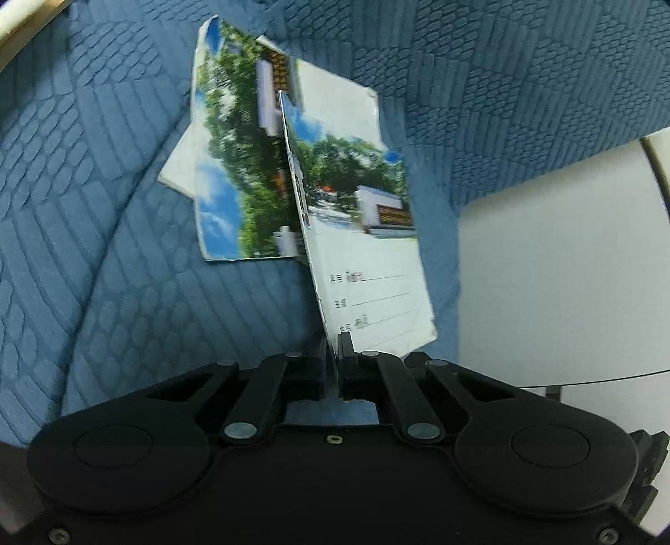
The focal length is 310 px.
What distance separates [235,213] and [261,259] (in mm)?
30

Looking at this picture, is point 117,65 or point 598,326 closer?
point 117,65

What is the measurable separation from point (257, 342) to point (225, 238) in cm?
5.9

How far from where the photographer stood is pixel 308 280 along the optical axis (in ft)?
0.655

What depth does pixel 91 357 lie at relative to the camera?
0.336 ft

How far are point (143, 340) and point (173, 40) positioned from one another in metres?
0.189

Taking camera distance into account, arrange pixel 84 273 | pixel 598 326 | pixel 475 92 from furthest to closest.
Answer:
pixel 598 326
pixel 475 92
pixel 84 273

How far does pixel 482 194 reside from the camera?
1.285 ft

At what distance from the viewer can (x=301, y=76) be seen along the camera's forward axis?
0.747 feet

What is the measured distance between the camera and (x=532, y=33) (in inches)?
7.30

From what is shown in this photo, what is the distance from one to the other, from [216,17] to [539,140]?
35.9cm

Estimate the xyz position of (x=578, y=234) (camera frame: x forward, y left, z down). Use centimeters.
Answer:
(35.8, -36.0, -4.6)

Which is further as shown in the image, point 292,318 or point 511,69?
point 511,69

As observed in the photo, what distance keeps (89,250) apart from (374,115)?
27.4 centimetres

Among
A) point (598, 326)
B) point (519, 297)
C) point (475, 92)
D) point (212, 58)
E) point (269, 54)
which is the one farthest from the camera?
point (519, 297)

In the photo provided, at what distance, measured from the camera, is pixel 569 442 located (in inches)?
1.74

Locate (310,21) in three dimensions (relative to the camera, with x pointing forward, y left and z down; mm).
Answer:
(211, 21, -211)

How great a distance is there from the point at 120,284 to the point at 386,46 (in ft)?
0.916

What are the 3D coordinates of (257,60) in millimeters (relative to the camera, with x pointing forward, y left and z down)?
(195, 58, -154)

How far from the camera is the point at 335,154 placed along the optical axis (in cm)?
24.0

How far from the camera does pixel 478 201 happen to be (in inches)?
19.64

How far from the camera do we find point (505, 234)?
0.449 metres

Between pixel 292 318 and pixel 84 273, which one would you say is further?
pixel 292 318
